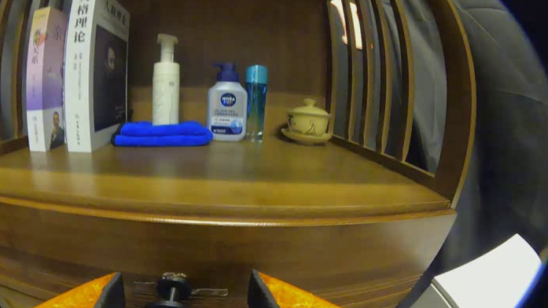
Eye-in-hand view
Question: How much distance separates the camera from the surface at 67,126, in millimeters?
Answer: around 233 mm

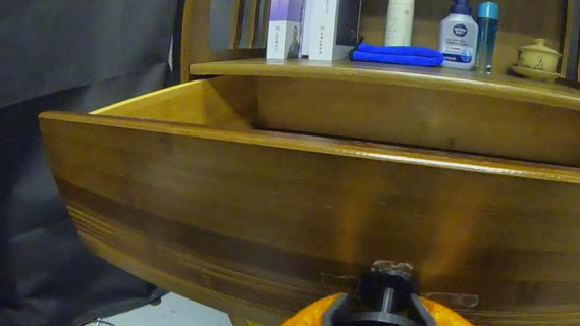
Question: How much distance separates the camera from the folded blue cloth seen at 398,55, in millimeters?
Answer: around 444 mm

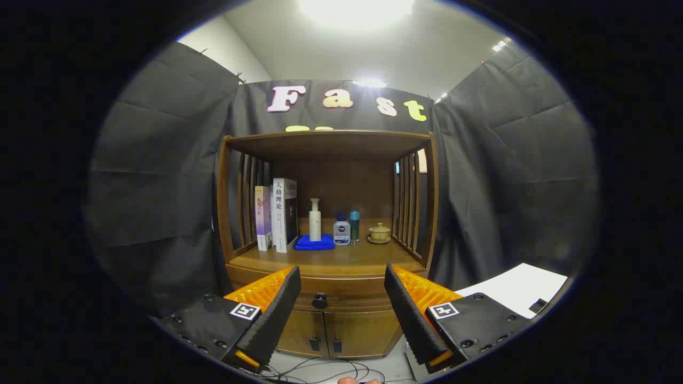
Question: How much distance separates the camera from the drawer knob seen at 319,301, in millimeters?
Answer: around 338 mm

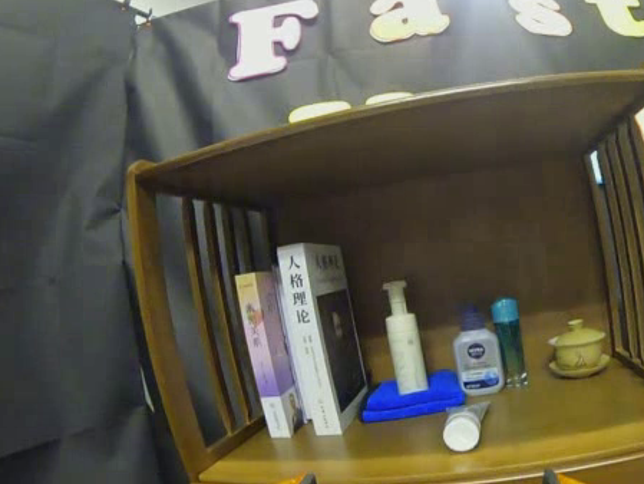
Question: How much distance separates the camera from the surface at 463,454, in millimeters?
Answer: around 398 mm

